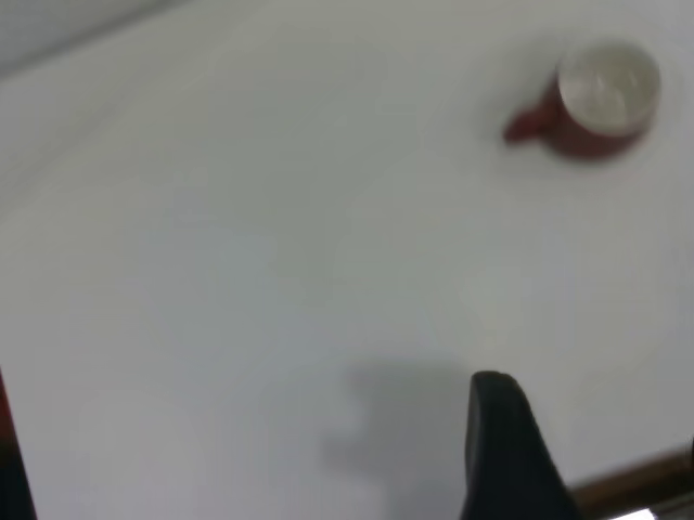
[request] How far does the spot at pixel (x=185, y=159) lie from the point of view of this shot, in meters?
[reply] 0.647
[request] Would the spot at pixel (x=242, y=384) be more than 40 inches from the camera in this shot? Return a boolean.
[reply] false
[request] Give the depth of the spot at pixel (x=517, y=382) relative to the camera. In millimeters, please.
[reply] 579
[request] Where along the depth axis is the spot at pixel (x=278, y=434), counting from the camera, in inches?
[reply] 23.6
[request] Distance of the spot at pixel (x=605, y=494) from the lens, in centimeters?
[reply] 55.8
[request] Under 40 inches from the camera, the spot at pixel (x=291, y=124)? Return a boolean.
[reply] true
